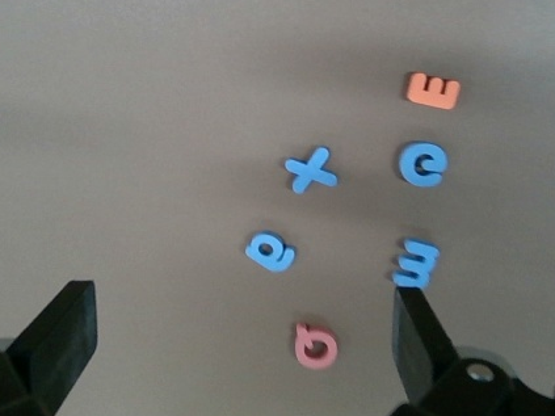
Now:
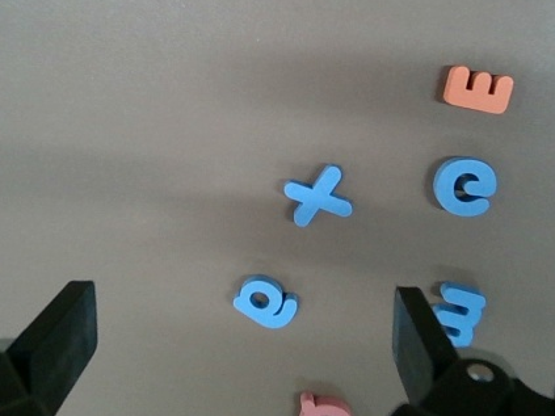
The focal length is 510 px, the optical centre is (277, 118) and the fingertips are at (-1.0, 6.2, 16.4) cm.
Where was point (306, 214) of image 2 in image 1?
[302, 184]
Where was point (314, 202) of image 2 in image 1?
[308, 175]
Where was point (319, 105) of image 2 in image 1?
[312, 100]
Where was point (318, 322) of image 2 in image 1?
[311, 267]
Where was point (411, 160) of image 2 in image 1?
[382, 143]
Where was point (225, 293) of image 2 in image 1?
[238, 244]
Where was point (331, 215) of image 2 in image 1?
[321, 185]
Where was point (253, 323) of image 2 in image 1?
[261, 267]
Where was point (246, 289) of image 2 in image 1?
[255, 241]
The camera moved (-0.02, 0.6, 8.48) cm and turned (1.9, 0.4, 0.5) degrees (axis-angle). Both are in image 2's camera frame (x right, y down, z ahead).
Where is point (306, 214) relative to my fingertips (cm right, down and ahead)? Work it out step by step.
Match in image 1: (302, 184)
Lens distortion: small, but the shift is too small to rely on once the turn is undone
Estimated depth ≈ 27.6 cm
Right of the camera = (x - centre x) * depth / focal length = (306 - 277) * 27.6 / 510 = 1.6 cm
Down from the camera = (y - centre y) * depth / focal length = (214 - 118) * 27.6 / 510 = 5.2 cm
Offset = (right, down, depth) - fingertips = (1.6, 5.2, 27.6) - (-1.0, 6.2, 16.4) = (2.6, -1.0, 11.2) cm
Is that point where the fingertips would close? no
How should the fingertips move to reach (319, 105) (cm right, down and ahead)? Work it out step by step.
Match in image 1: (312, 100)
Lens distortion: small, but the shift is too small to rely on once the turn is undone
Estimated depth ≈ 27.2 cm
Right of the camera = (x - centre x) * depth / focal length = (319 - 277) * 27.2 / 510 = 2.2 cm
Down from the camera = (y - centre y) * depth / focal length = (105 - 118) * 27.2 / 510 = -0.7 cm
Offset = (right, down, depth) - fingertips = (2.2, -0.7, 27.2) - (-1.0, 6.2, 16.4) = (3.2, -6.9, 10.8) cm
Is that point where the fingertips would close? no
